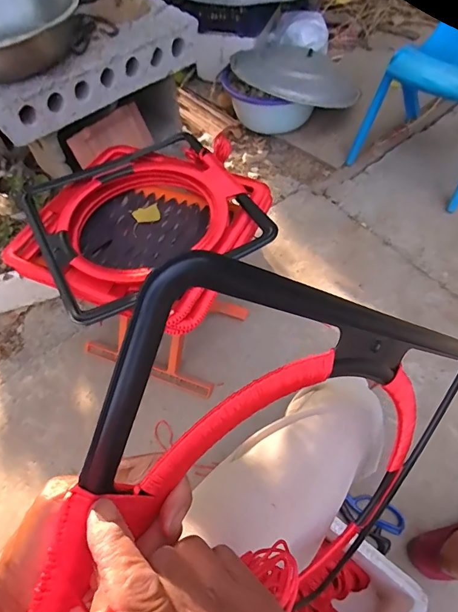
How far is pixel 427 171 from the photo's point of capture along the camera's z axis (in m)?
1.25

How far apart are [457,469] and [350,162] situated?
966mm

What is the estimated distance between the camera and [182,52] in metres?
0.95

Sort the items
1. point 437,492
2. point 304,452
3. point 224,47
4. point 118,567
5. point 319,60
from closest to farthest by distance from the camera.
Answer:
point 118,567 < point 304,452 < point 437,492 < point 319,60 < point 224,47

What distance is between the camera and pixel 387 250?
106.6 cm

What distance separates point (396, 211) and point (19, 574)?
47.36 inches

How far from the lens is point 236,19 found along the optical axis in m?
1.46

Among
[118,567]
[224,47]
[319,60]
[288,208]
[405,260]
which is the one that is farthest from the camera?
[224,47]

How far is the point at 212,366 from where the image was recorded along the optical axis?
89.2 centimetres

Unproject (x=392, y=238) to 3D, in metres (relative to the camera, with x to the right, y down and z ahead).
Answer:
(0.444, -0.174, 1.093)

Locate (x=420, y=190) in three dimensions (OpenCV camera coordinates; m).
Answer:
(0.565, -0.327, 1.203)

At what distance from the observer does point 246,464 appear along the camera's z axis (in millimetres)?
377

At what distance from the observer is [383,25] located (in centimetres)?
186.9

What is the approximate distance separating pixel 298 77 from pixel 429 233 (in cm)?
64.6

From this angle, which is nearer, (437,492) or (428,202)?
(437,492)

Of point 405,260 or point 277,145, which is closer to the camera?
point 405,260

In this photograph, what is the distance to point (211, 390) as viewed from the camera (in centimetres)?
82.7

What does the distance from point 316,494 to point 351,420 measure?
81 mm

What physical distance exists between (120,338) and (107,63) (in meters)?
0.56

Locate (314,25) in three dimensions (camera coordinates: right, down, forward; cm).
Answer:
(30.3, -98.2, 152.8)

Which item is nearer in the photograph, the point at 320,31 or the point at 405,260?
the point at 405,260

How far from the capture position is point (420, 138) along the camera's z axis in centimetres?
135.2

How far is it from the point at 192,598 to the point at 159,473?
0.193 feet
